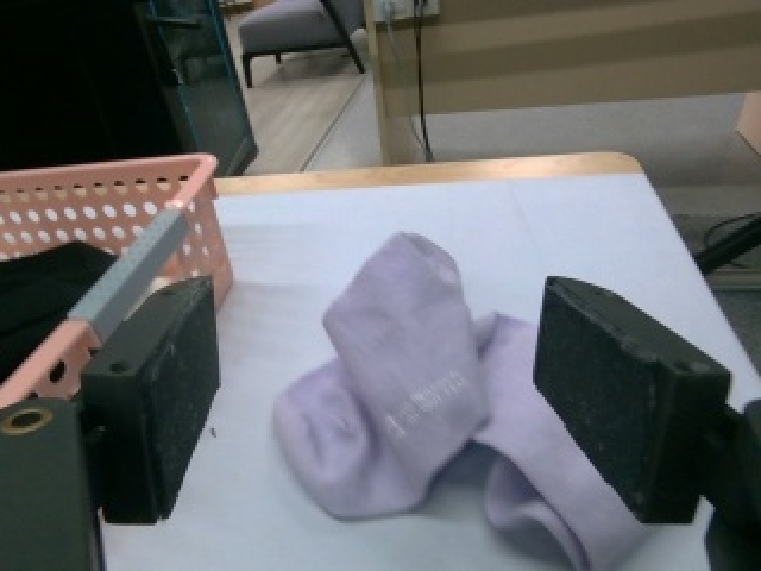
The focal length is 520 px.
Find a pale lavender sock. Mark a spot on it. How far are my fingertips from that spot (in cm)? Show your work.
Where the fingertips would meet: at (377, 324), depth ≈ 11.2 cm
Pale lavender sock: at (381, 415), depth ≈ 19.7 cm
Forward = object depth - fingertip depth = 19.7 - 11.2 = 8.5 cm
Right of the fingertips ≈ 0.9 cm
Down from the fingertips ≈ 4.1 cm
Distance = √(forward² + right² + down²) = √(8.5² + 0.9² + 4.1²) = 9.5 cm
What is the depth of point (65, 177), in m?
0.318
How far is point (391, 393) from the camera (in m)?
0.196
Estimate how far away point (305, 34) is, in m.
2.957
